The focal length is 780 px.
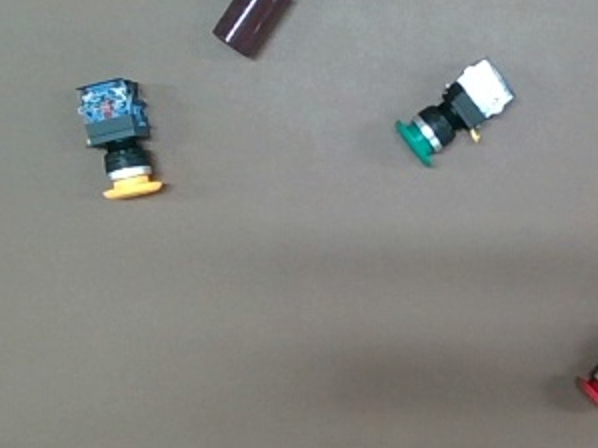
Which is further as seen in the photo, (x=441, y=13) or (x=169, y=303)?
(x=169, y=303)

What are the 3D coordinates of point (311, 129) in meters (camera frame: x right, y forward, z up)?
(0.010, 0.558, 0.067)

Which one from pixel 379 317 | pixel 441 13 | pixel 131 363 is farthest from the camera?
pixel 131 363

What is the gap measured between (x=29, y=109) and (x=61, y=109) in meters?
0.023

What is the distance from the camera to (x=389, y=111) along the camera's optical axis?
1.792 ft

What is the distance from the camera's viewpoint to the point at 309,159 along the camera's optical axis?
56.1 centimetres

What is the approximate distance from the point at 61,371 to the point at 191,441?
0.361 feet

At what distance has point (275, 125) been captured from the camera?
562mm

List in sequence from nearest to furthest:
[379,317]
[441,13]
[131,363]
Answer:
[441,13] < [379,317] < [131,363]

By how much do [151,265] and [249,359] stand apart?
99 millimetres

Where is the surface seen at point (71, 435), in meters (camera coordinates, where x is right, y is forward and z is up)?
(-0.171, 0.620, -0.161)

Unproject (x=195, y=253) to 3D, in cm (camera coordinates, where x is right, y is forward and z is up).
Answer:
(-7.3, 58.5, -2.1)

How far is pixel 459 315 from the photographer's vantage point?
557 millimetres

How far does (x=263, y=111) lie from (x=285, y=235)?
9.0cm

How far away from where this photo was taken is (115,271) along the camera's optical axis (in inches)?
23.50

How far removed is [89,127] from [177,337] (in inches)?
6.42

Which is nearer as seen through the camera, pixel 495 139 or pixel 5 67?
pixel 495 139

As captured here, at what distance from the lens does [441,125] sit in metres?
0.515

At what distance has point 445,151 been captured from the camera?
21.37 inches

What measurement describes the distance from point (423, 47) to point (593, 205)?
16.5 cm

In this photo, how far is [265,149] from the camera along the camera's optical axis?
56.5 cm

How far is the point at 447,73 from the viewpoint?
1.756 feet

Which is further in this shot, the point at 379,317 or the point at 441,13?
the point at 379,317
